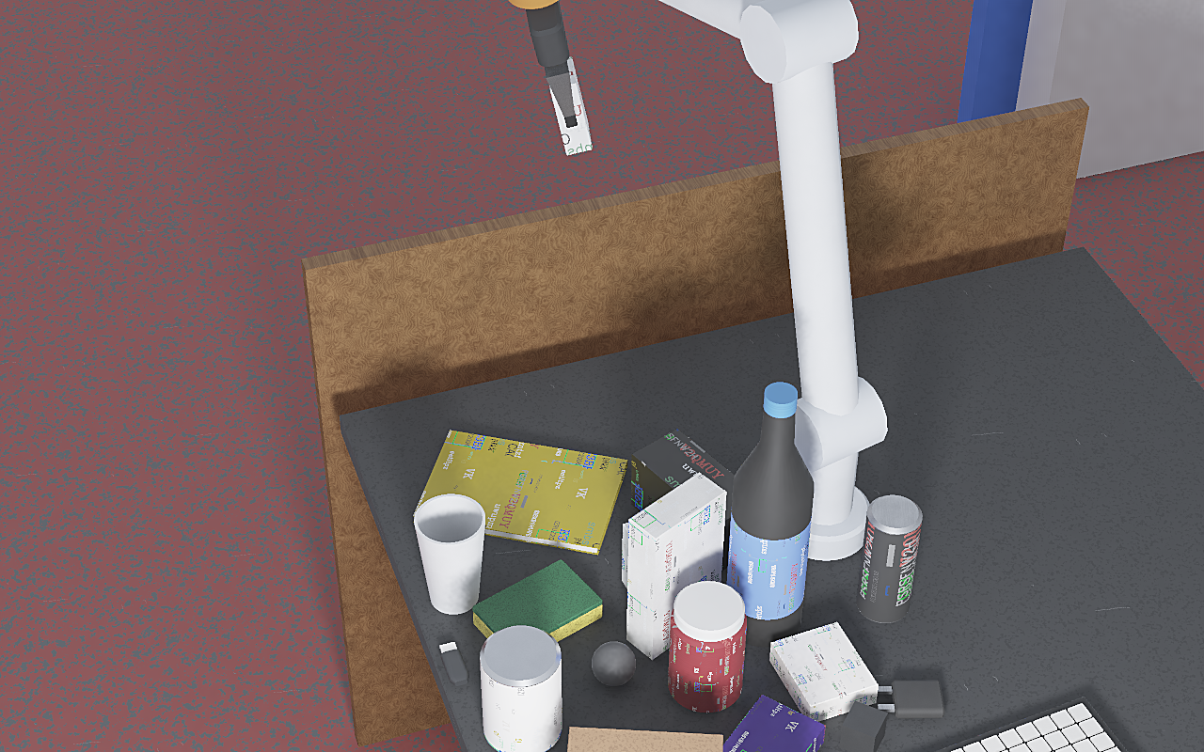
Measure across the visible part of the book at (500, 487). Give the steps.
True span ~ 19.8 cm
Edge pixels: (431, 475), (613, 507)
Span in the image = sqrt((613 - 431)**2 + (507 - 475)**2) = 185 px
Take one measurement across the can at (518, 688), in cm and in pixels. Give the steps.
True span ~ 7.2 cm
Edge pixels: (482, 689), (561, 688)
Span in the image = sqrt((561 - 482)**2 + (689 - 688)**2) = 79 px
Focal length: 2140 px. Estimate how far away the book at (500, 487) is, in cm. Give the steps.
Distance = focal length * true span / span in the image = 2140 * 19.8 / 185 = 229.0 cm
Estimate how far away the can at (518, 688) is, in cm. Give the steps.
Distance = focal length * true span / span in the image = 2140 * 7.2 / 79 = 195.0 cm
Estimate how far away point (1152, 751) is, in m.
2.00
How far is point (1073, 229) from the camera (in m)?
3.65
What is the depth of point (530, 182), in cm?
374.3
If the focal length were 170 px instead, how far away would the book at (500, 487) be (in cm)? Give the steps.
Distance = focal length * true span / span in the image = 170 * 19.8 / 185 = 18.2 cm
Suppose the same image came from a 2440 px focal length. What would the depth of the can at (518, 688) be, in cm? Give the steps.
Distance = focal length * true span / span in the image = 2440 * 7.2 / 79 = 222.4 cm
